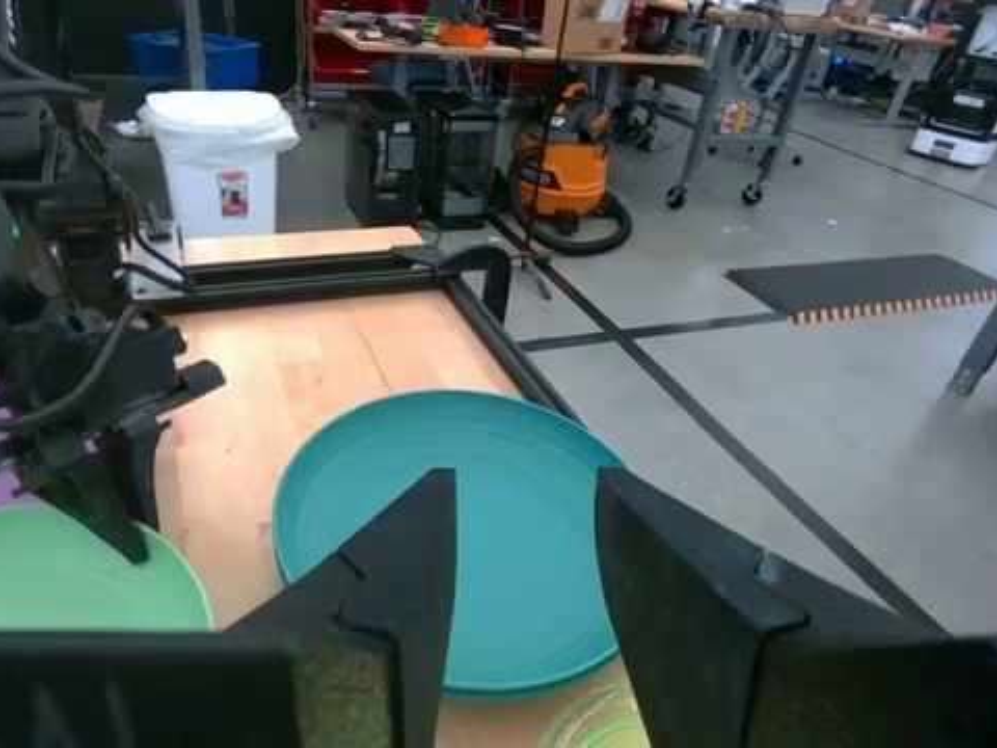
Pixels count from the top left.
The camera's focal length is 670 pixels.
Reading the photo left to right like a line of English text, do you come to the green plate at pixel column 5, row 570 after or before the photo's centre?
before
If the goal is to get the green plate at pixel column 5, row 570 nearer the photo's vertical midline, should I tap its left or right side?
left
